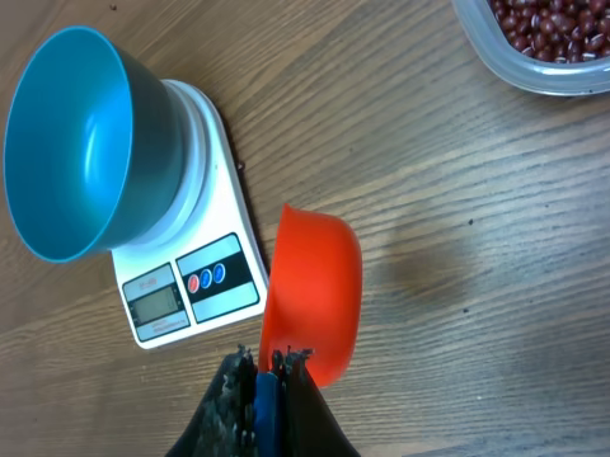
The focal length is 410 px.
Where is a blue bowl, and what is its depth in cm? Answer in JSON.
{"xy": [92, 147], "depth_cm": 36.6}
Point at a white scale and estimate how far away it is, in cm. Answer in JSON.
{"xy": [191, 268], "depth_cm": 33.0}
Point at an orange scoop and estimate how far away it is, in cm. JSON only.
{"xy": [314, 281], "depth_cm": 13.1}
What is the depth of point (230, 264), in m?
0.309
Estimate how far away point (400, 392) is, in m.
0.256
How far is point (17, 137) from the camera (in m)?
0.338
